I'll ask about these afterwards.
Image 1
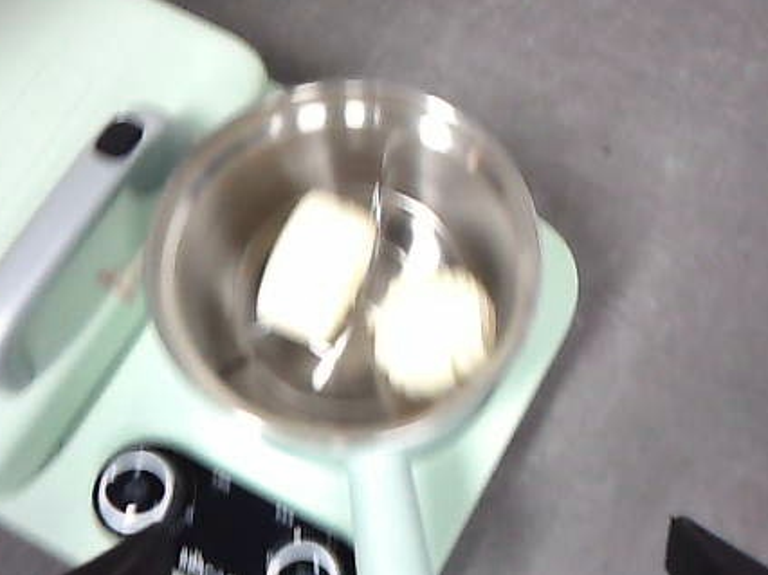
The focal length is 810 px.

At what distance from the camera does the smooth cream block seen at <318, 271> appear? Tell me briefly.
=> It's about 33.1 cm away.
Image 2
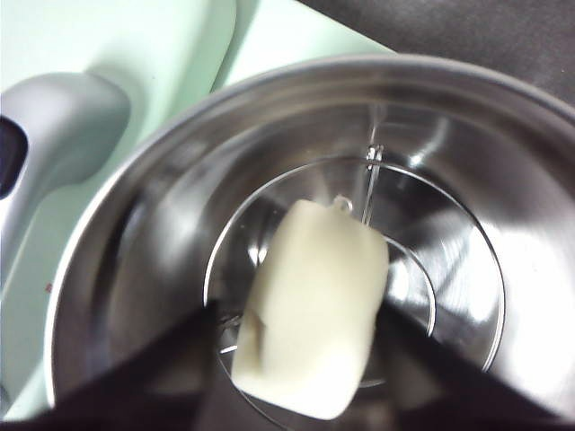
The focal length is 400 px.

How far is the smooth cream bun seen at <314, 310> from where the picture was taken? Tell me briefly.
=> Maybe 10.8 cm.
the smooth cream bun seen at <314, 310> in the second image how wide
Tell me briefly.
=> 3.5 cm wide.
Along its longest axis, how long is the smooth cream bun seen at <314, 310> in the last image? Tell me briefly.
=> 5.9 cm end to end.
